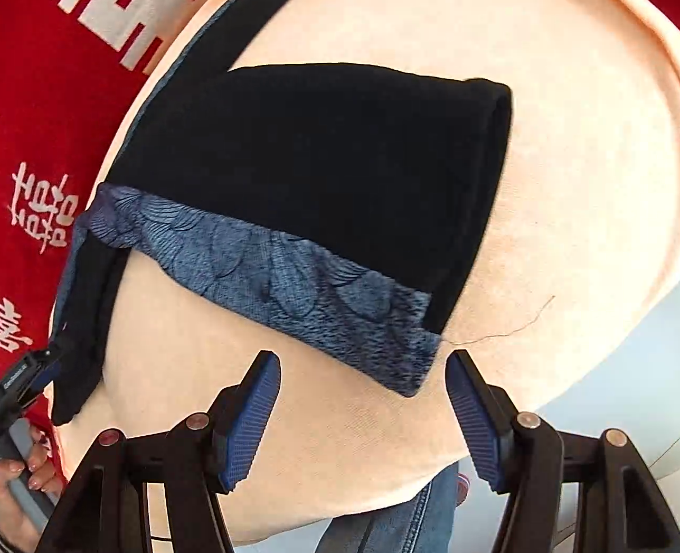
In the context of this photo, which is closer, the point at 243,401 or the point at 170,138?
the point at 243,401

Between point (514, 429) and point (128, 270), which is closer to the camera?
point (514, 429)

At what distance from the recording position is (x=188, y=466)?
0.06 m

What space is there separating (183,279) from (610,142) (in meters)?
0.27

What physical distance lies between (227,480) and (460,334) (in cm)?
12.0

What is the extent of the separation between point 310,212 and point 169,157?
0.427 feet

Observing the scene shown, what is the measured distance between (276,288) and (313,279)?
0.02m

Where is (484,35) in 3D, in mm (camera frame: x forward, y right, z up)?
(155, 92, 160)

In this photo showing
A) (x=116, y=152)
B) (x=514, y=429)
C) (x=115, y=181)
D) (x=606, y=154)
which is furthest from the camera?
(x=116, y=152)

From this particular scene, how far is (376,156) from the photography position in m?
0.15

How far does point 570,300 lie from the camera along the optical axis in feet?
0.42

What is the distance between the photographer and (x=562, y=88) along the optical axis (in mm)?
135

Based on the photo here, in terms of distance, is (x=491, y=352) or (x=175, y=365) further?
(x=175, y=365)

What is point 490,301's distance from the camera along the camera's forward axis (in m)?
0.14

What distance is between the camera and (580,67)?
12.9cm

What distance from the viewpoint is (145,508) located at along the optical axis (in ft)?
0.19

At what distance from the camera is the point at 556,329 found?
13.1 centimetres

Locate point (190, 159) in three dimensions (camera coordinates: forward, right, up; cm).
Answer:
(19.3, -10.2, 7.8)

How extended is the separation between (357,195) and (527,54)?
5.85 inches

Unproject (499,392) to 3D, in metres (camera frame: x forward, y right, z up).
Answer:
(0.083, 0.046, -0.034)

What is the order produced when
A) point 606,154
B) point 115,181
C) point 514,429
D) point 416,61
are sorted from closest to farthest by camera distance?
point 514,429
point 606,154
point 416,61
point 115,181

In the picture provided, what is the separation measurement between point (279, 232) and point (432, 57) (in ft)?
0.48

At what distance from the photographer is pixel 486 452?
7.0 centimetres
